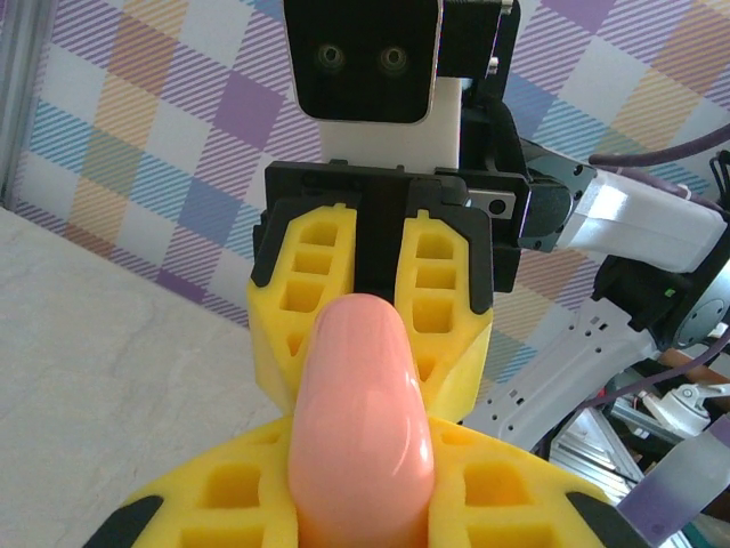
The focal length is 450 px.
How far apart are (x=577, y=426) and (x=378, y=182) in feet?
3.34

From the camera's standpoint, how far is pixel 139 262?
2.555 feet

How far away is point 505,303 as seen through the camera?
0.74m

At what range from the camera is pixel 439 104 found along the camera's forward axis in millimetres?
150

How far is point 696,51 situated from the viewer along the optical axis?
59.9cm

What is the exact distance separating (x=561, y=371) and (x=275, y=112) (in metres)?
0.53

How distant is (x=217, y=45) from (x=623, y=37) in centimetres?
56.9

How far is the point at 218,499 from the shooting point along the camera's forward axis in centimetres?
6.8

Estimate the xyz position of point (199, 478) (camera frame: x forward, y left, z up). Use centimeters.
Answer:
(6.6, 2.4, -3.0)

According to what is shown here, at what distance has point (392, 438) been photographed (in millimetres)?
61

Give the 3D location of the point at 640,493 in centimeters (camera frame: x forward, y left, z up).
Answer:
(67.1, -42.7, -33.0)

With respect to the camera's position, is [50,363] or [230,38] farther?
[230,38]

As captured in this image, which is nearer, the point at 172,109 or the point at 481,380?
the point at 172,109

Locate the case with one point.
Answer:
[358,421]

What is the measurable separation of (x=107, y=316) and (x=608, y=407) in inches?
44.51

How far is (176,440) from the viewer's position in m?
0.47

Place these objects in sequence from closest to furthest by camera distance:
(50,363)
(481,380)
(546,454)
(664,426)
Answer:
(50,363), (546,454), (481,380), (664,426)

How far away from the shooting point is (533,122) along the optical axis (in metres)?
0.65
